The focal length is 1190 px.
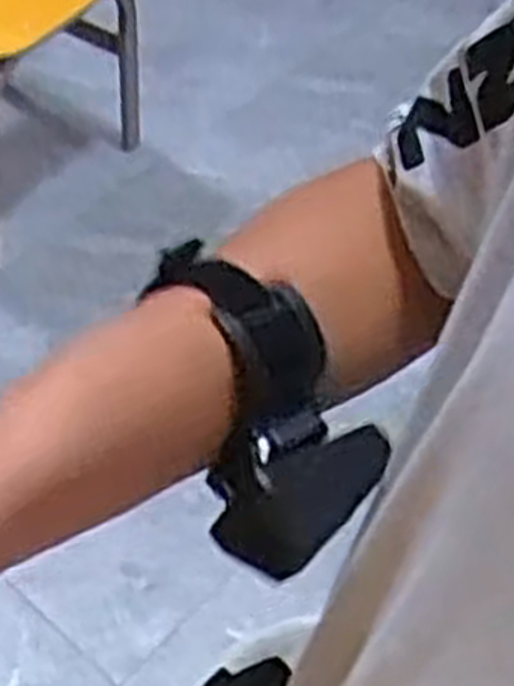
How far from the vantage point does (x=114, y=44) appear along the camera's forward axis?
1.862m

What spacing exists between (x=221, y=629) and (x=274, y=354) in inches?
42.79

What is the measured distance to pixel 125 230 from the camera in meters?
1.927

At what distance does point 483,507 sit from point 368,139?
1.873m

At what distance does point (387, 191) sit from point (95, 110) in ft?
5.598

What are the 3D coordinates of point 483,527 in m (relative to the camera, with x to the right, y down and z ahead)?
(0.054, 0.044, 0.305)

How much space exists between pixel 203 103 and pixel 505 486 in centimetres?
182.9

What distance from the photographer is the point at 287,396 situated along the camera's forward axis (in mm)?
409

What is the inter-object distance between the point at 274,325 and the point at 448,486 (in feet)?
0.314

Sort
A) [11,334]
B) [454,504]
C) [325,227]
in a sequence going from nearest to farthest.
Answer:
[454,504] → [325,227] → [11,334]

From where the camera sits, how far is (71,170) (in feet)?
6.177

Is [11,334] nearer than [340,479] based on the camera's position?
No

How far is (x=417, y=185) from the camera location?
0.426m

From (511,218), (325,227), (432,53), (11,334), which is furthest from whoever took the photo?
(432,53)

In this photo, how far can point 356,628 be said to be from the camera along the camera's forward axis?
398 millimetres

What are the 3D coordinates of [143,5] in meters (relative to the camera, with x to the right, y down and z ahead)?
(-0.203, -0.612, 2.114)

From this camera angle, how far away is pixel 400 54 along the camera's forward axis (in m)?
2.266

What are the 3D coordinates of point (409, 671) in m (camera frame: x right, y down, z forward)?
(0.040, 0.087, 0.342)

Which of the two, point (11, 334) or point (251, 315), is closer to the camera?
point (251, 315)

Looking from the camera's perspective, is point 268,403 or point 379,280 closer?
point 268,403

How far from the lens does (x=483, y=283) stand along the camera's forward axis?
369 mm

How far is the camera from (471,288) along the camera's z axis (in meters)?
0.376

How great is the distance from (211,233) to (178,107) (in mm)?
236
